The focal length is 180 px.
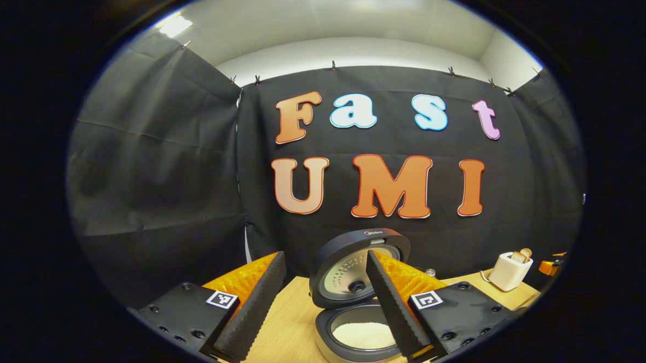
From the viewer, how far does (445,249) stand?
0.608 meters

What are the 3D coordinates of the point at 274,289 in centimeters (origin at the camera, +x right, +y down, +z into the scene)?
(-3.9, 9.6, 10.8)

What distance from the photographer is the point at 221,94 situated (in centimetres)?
78.5

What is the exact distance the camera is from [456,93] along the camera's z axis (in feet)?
2.059

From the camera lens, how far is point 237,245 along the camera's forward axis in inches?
32.73

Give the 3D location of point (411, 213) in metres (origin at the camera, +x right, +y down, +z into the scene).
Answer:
(0.381, 0.157, 0.672)

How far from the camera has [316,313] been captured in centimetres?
45.0

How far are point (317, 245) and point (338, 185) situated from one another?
1.154 ft

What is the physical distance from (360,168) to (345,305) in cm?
59.9

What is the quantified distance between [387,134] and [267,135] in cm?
62.9

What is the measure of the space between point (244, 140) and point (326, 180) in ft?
1.904

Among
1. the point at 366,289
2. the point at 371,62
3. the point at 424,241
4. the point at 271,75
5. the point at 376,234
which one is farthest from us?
the point at 271,75

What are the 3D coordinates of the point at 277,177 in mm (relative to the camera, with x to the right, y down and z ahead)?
(-232, -26, 873)

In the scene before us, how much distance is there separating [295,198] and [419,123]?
28.75 inches

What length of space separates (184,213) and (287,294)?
0.580m

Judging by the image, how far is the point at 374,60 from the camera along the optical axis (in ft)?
2.617

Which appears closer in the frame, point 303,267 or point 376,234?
point 376,234

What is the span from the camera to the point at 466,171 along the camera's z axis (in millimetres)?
607

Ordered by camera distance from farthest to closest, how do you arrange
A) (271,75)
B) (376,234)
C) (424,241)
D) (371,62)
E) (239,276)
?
(271,75), (371,62), (424,241), (376,234), (239,276)

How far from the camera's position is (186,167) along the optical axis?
1.944 ft

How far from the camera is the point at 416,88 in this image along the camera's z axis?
2.288 ft

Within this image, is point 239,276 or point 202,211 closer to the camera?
point 239,276

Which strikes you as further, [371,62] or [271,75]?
[271,75]
